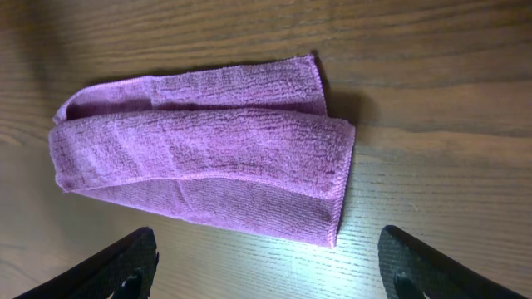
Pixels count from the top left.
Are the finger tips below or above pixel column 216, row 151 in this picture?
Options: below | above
below
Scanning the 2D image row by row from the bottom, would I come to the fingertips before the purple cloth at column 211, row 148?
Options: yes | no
yes
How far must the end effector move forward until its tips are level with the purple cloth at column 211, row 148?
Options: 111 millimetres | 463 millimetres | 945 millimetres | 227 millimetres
111 millimetres
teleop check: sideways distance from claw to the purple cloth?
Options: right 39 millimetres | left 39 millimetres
left 39 millimetres
